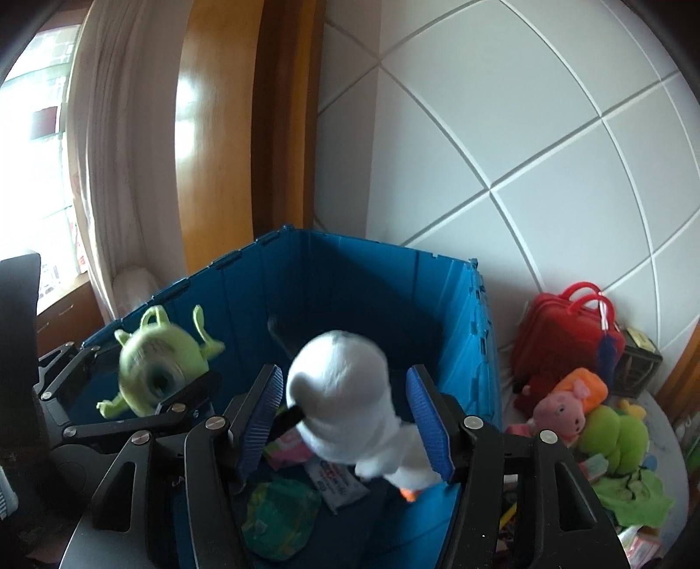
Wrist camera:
Of the pair pixel (241, 239) and pixel (146, 130), the one farther out is pixel (146, 130).
The camera is separated from pixel (238, 107) by 465 millimeters.
From where the picture was taken, pixel (500, 106) is about 420 millimeters away.
When pixel (240, 77) and pixel (184, 324) are compared by distance to the camera, the closer is pixel (184, 324).
